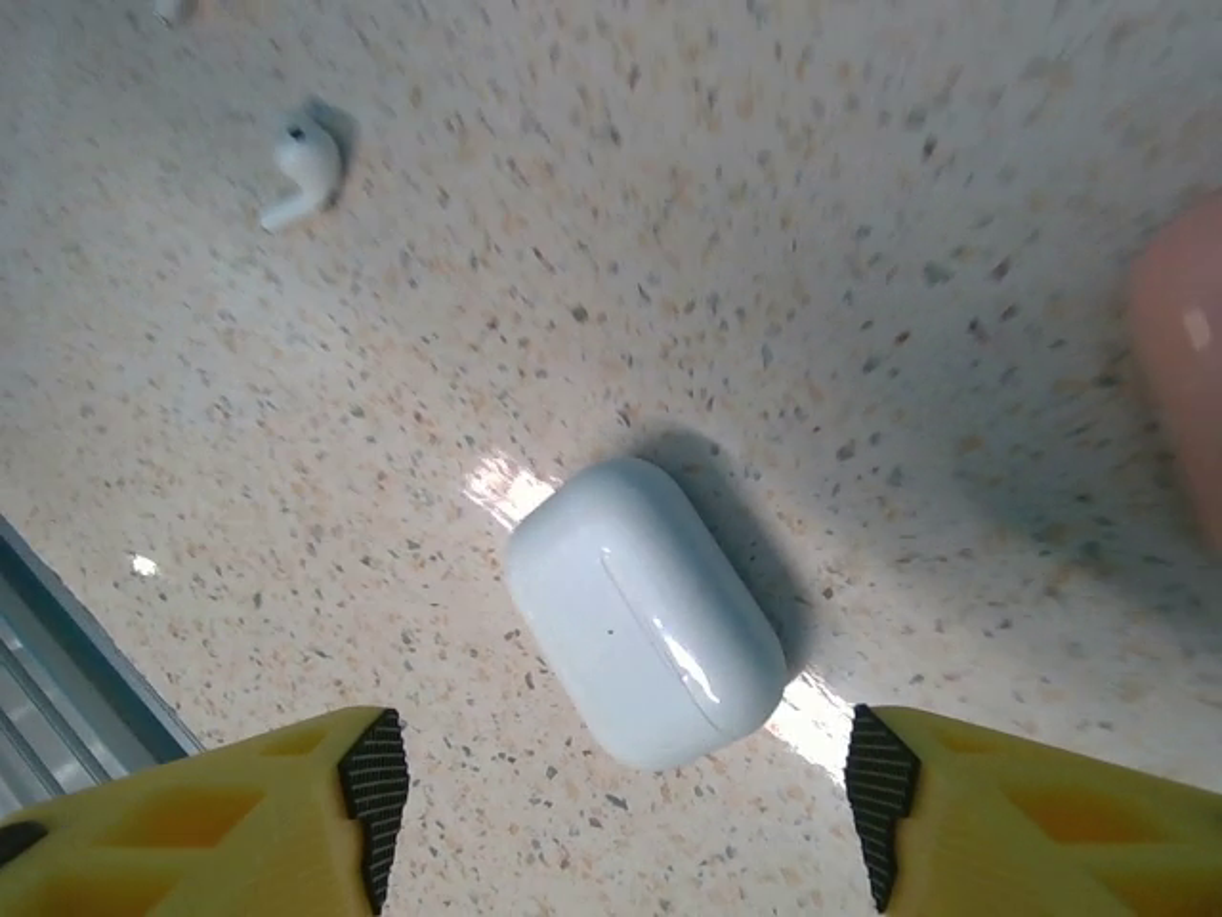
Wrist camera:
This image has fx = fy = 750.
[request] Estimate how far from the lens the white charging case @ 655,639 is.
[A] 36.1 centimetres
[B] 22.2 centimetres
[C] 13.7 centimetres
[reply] C
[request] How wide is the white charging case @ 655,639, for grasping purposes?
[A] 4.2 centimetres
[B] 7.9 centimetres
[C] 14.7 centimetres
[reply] A
